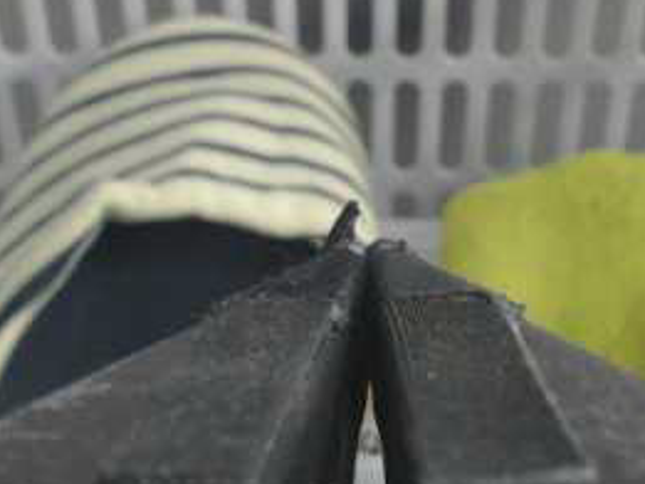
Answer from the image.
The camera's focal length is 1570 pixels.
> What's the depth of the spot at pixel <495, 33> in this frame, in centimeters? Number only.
52.2
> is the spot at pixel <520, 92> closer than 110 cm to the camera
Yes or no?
yes
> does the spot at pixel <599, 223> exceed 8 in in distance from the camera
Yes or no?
yes
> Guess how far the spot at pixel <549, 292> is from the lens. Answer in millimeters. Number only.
436
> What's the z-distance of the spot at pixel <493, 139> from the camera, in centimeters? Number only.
56.2
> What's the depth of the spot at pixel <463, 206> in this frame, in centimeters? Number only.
46.7
